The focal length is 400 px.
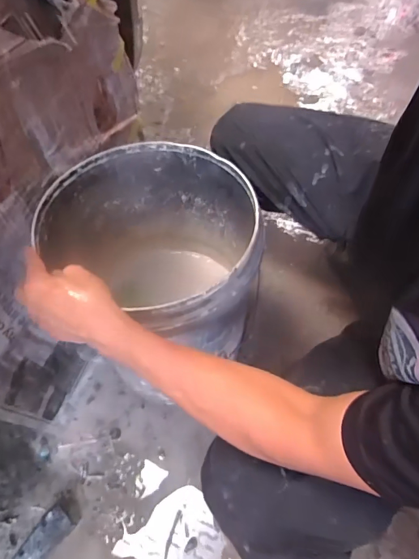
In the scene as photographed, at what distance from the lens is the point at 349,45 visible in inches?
56.71

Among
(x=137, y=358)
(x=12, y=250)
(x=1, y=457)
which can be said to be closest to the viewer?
(x=137, y=358)

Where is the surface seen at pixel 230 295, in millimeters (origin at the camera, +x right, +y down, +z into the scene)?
(26, 20, 493)

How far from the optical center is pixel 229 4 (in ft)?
5.775

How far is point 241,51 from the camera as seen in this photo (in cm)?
144.9

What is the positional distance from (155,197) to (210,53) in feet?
3.259

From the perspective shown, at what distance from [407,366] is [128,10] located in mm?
823

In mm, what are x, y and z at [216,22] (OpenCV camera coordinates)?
(25, -988, 1551)

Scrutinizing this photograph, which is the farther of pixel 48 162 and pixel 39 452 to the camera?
pixel 39 452

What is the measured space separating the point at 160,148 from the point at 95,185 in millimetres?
117

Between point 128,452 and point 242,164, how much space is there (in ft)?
1.791

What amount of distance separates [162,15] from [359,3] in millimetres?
790

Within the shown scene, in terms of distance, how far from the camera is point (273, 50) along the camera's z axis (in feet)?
4.714

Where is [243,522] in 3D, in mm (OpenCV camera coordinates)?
(36, 256, 425)

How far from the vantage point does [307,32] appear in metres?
1.504

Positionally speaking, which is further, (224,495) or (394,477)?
(224,495)

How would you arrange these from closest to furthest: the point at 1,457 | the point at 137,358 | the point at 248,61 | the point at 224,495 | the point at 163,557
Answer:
the point at 137,358 < the point at 224,495 < the point at 163,557 < the point at 1,457 < the point at 248,61

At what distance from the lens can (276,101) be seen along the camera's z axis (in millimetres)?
1361

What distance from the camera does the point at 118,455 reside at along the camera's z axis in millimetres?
711

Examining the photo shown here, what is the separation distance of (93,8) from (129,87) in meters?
0.150

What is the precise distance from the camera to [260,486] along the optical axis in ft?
1.400

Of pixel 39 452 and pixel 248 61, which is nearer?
pixel 39 452

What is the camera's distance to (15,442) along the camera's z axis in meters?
0.723
